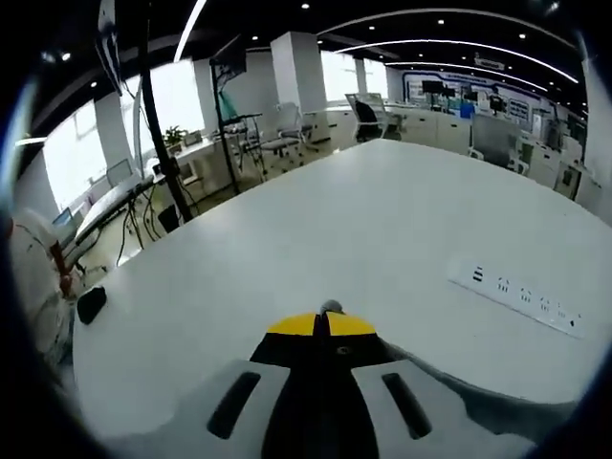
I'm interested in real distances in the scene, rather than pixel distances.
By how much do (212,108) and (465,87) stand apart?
6051 millimetres

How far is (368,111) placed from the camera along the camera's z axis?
2.011m

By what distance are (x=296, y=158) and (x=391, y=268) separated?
3154 millimetres

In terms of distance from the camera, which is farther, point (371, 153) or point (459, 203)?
point (371, 153)

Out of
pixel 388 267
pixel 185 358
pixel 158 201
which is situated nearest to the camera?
pixel 185 358

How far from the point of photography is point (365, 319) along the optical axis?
0.177 meters

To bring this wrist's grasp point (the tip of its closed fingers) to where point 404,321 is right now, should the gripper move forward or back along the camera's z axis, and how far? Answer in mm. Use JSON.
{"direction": "forward", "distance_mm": 39}

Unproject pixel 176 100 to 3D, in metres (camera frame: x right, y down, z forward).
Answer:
(-2.863, -2.504, 2.812)

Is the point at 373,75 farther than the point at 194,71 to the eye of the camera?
Yes

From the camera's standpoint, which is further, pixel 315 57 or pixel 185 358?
pixel 315 57

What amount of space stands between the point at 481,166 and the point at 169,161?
3.155ft

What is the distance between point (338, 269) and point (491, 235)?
0.258m

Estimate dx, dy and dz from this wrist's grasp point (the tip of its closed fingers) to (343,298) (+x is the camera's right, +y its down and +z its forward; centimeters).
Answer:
(1.7, 2.4, 7.3)

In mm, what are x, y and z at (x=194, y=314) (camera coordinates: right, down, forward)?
(-147, 109, 193)

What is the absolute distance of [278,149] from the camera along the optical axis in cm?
273.2

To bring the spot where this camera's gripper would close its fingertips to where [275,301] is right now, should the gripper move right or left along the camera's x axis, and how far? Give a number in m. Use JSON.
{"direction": "left", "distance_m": 0.056}

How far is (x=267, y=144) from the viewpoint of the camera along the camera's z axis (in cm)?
259.1

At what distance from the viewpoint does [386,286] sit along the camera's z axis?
0.677 ft

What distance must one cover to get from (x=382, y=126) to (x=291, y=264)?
88.30 inches

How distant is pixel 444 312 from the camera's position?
0.164 metres

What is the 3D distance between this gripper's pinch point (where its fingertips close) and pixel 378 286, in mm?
99

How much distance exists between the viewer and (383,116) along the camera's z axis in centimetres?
208.5

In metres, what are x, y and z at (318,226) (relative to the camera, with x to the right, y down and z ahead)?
(0.003, 0.004, 0.316)

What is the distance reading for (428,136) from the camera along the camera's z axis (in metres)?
1.941

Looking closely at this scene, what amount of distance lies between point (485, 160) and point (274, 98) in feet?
14.295

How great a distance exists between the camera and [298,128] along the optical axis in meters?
2.683

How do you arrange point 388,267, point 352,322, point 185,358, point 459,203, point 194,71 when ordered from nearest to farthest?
1. point 352,322
2. point 185,358
3. point 388,267
4. point 459,203
5. point 194,71
